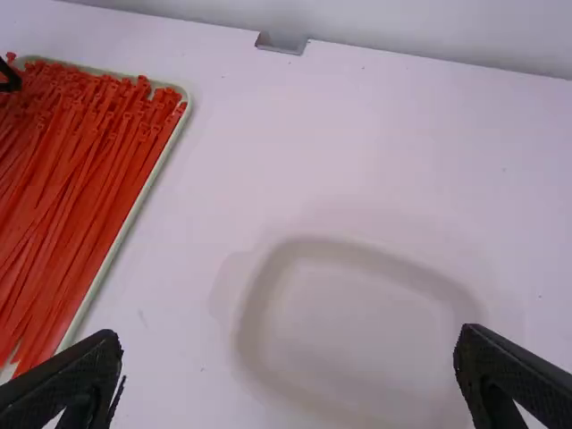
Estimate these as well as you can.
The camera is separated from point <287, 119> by 39.4 centimeters.
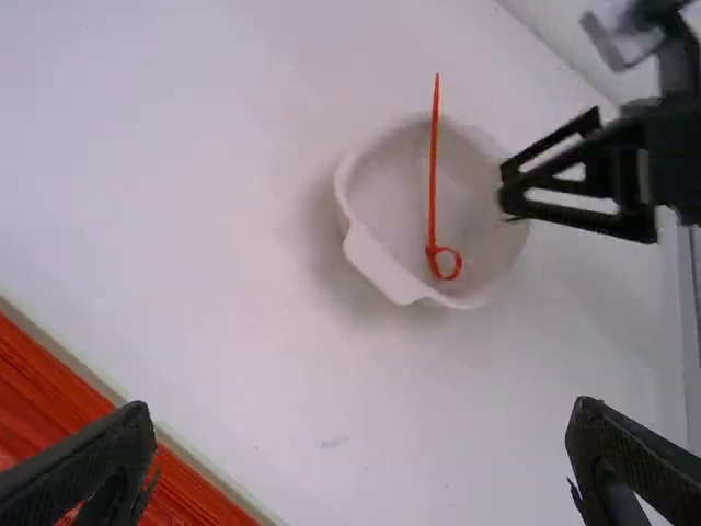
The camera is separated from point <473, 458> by 27.6 centimeters.
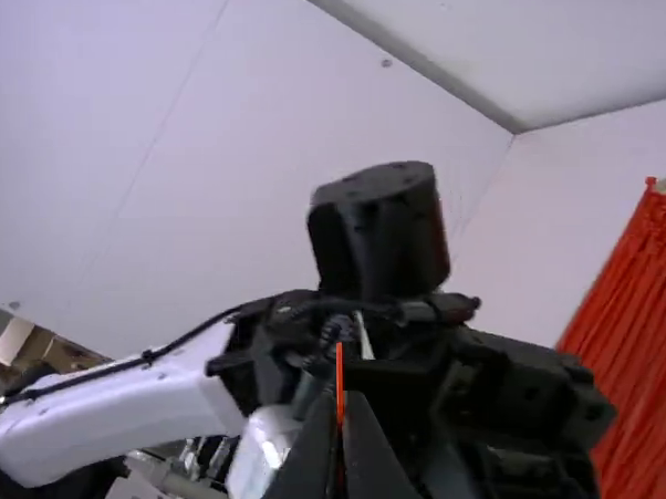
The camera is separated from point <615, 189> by 54.7 centimeters.
